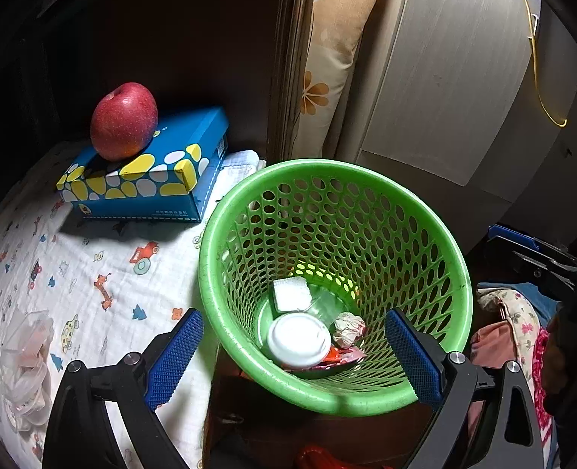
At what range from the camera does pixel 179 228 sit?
10.04 inches

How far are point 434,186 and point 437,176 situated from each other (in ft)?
0.123

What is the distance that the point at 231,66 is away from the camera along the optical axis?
24.5 cm

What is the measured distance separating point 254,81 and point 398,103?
363 millimetres

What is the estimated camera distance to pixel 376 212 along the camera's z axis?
0.303 meters

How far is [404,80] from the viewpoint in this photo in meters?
0.388

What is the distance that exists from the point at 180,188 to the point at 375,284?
1.008ft

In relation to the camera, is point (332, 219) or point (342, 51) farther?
point (342, 51)

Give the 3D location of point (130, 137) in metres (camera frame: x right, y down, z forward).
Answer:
(-0.162, -0.102, 0.183)

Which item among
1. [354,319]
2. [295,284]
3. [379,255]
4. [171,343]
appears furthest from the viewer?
[295,284]

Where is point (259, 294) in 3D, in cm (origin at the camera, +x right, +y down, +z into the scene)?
(-4.8, 9.8, 37.3)

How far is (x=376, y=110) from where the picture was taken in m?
0.467

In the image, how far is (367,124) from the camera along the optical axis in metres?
0.514

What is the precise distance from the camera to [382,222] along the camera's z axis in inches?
11.78

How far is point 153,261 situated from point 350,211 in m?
0.258

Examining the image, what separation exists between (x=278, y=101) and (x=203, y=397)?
36.1 cm

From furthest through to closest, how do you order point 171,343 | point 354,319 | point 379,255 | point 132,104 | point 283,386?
point 354,319 → point 379,255 → point 132,104 → point 283,386 → point 171,343

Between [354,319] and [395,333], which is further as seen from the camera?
[354,319]

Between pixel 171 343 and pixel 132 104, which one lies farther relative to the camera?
pixel 132 104

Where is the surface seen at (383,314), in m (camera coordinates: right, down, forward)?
(0.147, 0.122, 0.323)

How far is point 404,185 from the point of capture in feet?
2.028

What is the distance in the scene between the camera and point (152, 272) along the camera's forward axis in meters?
0.217

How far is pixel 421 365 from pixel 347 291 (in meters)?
0.354
